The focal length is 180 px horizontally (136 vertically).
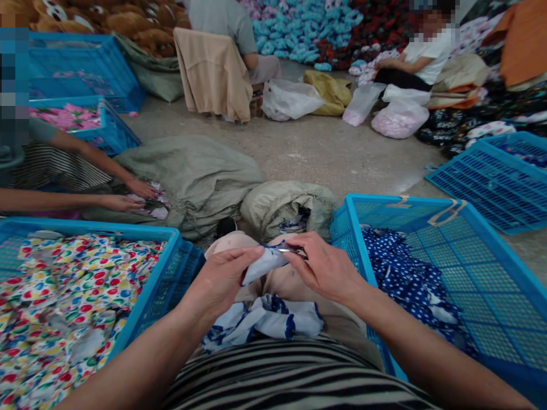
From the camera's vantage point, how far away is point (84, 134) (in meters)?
0.774

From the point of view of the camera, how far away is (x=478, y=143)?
1.043m

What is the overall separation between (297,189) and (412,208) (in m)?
0.495

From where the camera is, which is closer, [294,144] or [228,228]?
[228,228]

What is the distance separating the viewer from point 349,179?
1.278 m

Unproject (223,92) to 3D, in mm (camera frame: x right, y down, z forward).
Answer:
(-358, -1077, 1305)

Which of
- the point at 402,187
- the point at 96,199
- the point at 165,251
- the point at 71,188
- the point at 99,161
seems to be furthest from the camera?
the point at 402,187

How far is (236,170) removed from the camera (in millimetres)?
967

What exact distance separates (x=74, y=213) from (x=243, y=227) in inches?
33.86

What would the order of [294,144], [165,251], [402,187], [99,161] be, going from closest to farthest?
[165,251]
[99,161]
[402,187]
[294,144]

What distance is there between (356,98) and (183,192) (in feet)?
6.379

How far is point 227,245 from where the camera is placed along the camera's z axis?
1.366ft

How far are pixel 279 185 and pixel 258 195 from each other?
12.5cm

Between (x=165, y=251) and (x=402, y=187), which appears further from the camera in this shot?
(x=402, y=187)

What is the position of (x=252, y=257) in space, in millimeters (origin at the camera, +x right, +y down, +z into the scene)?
(-28, 96, 242)

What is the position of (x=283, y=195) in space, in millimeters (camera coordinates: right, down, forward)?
(44, -57, 786)

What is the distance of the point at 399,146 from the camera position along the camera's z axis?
1671 mm

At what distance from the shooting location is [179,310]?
188 millimetres

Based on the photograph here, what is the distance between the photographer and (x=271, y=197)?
0.795m

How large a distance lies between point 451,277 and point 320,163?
112.5cm

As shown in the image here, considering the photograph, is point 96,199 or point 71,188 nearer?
point 96,199

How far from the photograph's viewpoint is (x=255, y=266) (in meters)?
0.259

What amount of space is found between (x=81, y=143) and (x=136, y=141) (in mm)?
525
